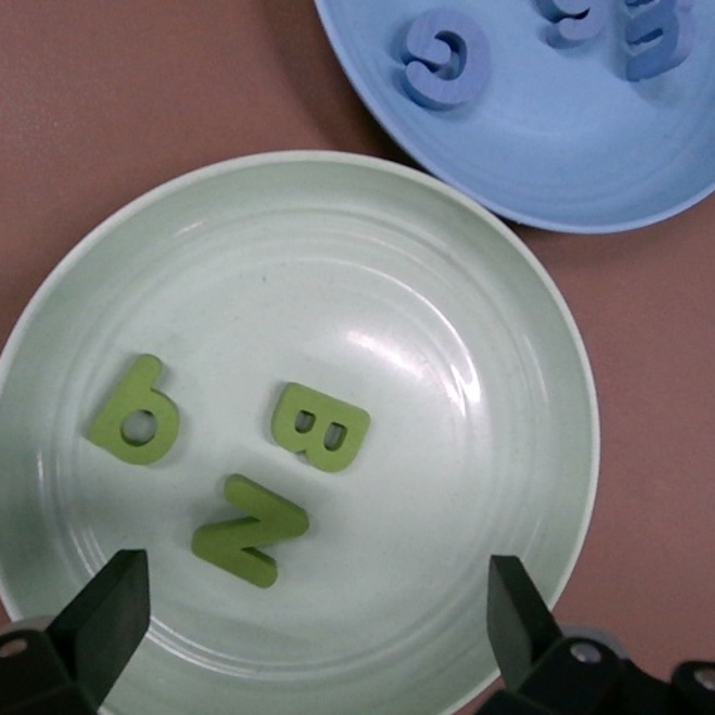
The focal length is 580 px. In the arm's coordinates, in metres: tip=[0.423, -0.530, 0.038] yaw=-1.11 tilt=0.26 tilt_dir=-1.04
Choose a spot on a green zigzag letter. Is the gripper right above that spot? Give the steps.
Green zigzag letter: pixel (227, 544)
Where the gripper would land: (301, 541)
Offset right in the picture: about -0.025 m
Offset up in the picture: about 0.002 m
Picture right, in the arm's axes = (cos(yaw), sin(yaw)) = (cos(-1.11), sin(-1.11)) = (0.445, -0.896)
Picture up, in the arm's axes = (-sin(yaw), cos(yaw)) = (0.896, 0.445)
Move = offset right * picture right + offset up * picture up = -0.025 * (0.445, -0.896) + 0.002 * (0.896, 0.445) = (-0.009, 0.023) m
Goal = tip + move = (0.423, -0.530) + (-0.009, 0.023) = (0.414, -0.507) m
Distance to move = sqrt((-0.009)^2 + 0.023^2) = 0.025 m
Lined up (within 0.02 m)? 0.025 >= 0.02, so no
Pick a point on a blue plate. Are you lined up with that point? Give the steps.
Blue plate: pixel (565, 145)
Where the gripper would land: (301, 541)
Offset right in the picture: about 0.105 m
Offset up in the picture: about 0.140 m
Picture right, in the arm's axes = (cos(yaw), sin(yaw)) = (cos(-1.11), sin(-1.11)) = (0.445, -0.896)
Picture up, in the arm's axes = (-sin(yaw), cos(yaw)) = (0.896, 0.445)
Move = offset right * picture right + offset up * picture up = 0.105 * (0.445, -0.896) + 0.140 * (0.896, 0.445) = (0.172, -0.032) m
Goal = tip + move = (0.423, -0.530) + (0.172, -0.032) = (0.595, -0.562) m
Distance to move = sqrt(0.172^2 + (-0.032)^2) = 0.175 m
Lined up (within 0.02 m)? 0.175 >= 0.02, so no
